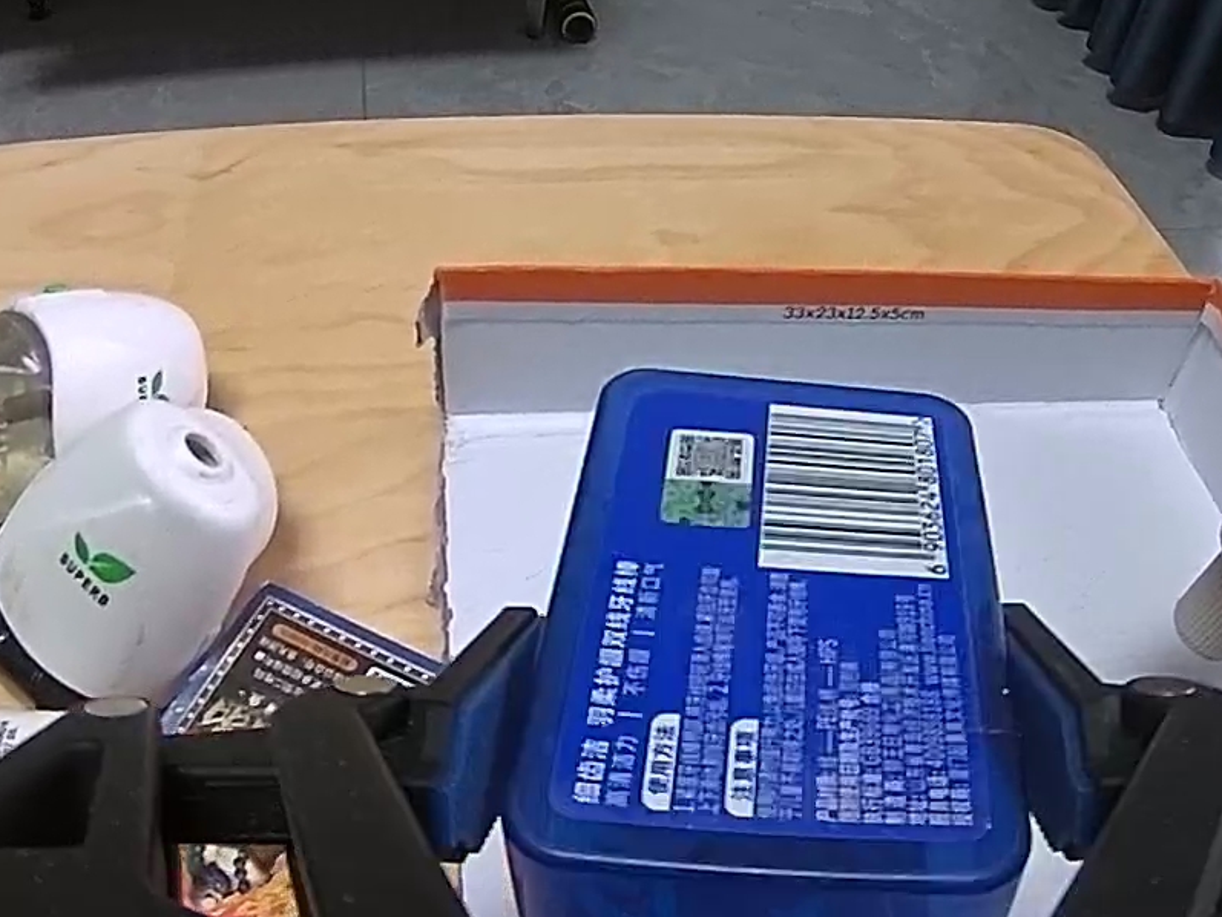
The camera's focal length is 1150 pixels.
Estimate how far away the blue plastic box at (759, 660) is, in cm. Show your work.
True size ≈ 5.4 cm
Edges: (534, 660), (1003, 660)
Size in pixels = 1003 − 534 = 469 px
Distance from the camera = focal length × true size / size in pixels = 1150 × 5.4 / 469 = 13.2 cm
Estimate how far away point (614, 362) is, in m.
0.30
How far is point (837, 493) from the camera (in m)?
0.15
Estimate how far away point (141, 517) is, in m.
0.19
